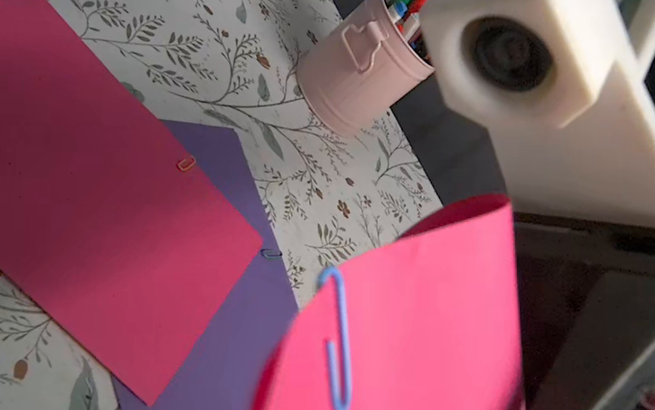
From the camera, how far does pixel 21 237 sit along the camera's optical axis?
0.926ft

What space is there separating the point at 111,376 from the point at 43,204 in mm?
92

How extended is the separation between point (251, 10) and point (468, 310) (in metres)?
0.498

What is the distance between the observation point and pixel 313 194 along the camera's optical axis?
0.486 m

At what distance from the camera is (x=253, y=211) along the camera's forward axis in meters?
0.416

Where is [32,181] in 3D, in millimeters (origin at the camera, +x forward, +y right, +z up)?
(301, -155, 11)

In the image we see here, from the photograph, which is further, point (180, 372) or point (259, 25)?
point (259, 25)

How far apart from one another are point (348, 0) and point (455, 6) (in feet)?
2.325

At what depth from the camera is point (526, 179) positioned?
14.8 centimetres

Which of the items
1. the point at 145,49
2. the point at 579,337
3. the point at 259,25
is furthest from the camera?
the point at 259,25

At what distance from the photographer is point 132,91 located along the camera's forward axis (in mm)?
385

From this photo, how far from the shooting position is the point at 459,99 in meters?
0.129

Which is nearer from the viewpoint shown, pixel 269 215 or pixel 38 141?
pixel 38 141

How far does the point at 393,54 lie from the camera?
495 mm

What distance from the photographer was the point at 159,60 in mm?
419

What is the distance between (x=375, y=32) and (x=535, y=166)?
37.4 centimetres

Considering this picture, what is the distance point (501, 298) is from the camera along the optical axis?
10.8cm

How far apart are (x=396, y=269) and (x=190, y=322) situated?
0.874 ft

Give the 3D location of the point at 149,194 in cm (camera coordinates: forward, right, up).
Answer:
(35.3, -11.0, 0.5)

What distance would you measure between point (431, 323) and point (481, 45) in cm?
6.0

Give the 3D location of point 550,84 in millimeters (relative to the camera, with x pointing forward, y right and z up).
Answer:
(112, 47, 23)

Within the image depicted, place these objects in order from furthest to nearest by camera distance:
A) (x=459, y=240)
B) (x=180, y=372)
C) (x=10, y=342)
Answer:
(x=180, y=372) → (x=10, y=342) → (x=459, y=240)

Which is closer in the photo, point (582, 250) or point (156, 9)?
point (582, 250)
